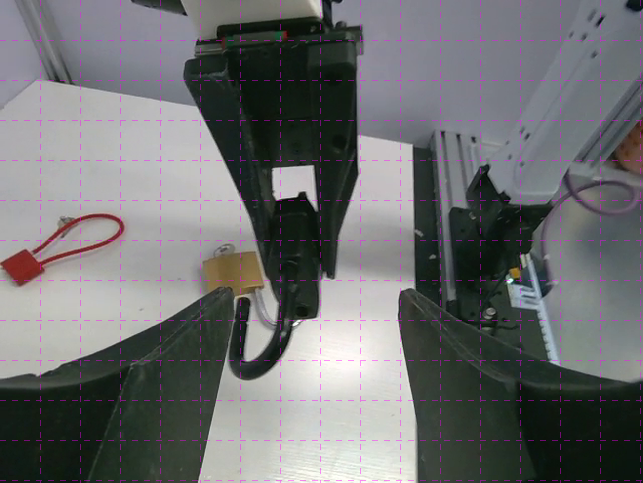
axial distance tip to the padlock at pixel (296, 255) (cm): 4.0
